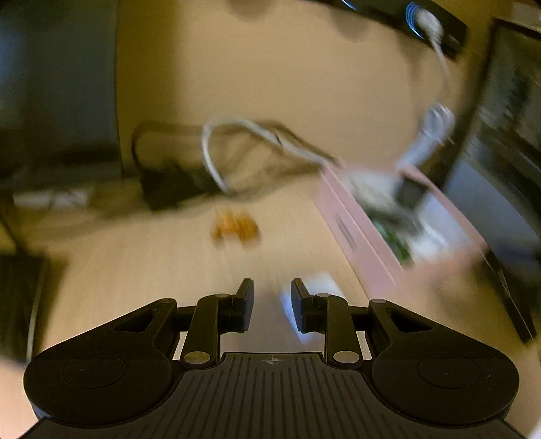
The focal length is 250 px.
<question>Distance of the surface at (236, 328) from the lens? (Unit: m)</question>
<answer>0.094 m.</answer>
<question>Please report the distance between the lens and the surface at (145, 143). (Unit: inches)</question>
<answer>Roughly 13.5 in.</answer>
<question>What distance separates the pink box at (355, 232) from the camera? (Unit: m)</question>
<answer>Roughly 0.278 m.</answer>
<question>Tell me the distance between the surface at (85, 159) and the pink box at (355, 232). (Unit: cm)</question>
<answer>Approximately 30.5 cm.</answer>
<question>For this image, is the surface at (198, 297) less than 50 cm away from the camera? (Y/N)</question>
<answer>Y</answer>
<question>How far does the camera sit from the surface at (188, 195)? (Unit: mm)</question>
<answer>Depth: 335 mm.</answer>
